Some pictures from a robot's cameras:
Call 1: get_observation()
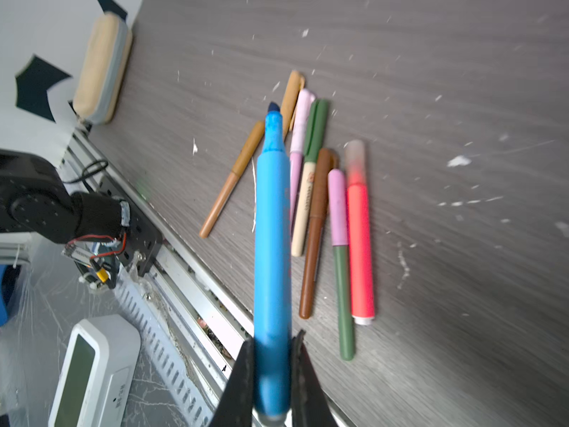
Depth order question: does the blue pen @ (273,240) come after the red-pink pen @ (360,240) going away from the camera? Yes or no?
No.

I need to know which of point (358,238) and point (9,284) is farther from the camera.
Of point (358,238) and point (9,284), the one farther from the camera is point (9,284).

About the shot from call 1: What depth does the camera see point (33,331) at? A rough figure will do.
Point (33,331) has a depth from the camera of 17 inches.

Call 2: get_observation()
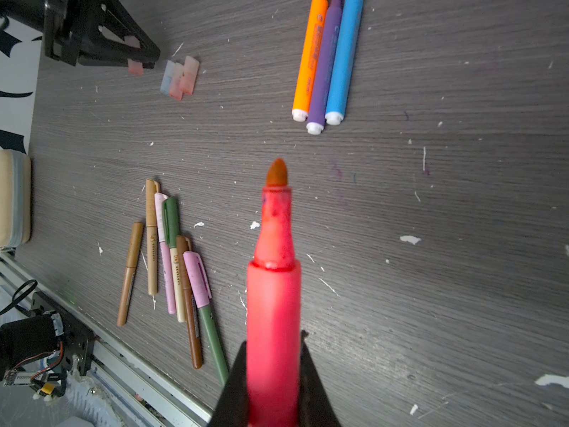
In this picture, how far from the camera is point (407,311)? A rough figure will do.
Relative to the camera, point (407,311) sits at a depth of 7 inches.

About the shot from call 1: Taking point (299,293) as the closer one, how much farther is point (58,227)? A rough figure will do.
The depth gap between point (299,293) and the farther point (58,227) is 2 inches.

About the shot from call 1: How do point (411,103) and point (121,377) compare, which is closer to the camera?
Comparing point (411,103) and point (121,377), the smaller distance from the camera belongs to point (411,103).

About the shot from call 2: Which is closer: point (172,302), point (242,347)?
Between point (172,302) and point (242,347), the one that comes first in depth is point (242,347).

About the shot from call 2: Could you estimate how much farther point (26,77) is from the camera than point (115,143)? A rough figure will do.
Relative to the camera, point (26,77) is deeper than point (115,143) by 6 inches.

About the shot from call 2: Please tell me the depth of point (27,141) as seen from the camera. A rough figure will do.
By my estimate, point (27,141) is 20 inches from the camera.

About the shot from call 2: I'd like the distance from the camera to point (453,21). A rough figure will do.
The distance from the camera to point (453,21) comes out to 7 inches.

